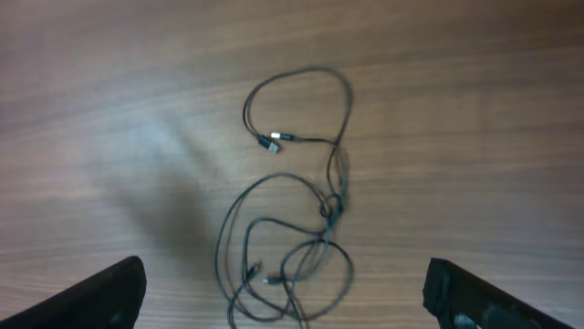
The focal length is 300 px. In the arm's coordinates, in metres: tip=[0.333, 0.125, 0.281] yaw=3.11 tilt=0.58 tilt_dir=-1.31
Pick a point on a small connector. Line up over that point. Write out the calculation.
Small connector: pixel (265, 141)
Where the gripper would land: (332, 220)
Offset right in the image: about -0.090 m
Offset up in the image: about 0.104 m
Image right, in the arm's axes = (cos(yaw), sin(yaw)) = (cos(3.11), sin(3.11)) = (-1.000, 0.032)
Image up, in the arm's axes = (-sin(yaw), cos(yaw)) = (-0.032, -1.000)
Move = offset right * image right + offset up * image up = -0.090 * (-1.000, 0.032) + 0.104 * (-0.032, -1.000) = (0.087, -0.107) m
New position = tip + move = (0.333, 0.125) + (0.087, -0.107) = (0.420, 0.018) m
Length of the move = sqrt(0.087^2 + (-0.107)^2) = 0.138 m
Already lined up (within 0.02 m)? 0.138 >= 0.02, so no
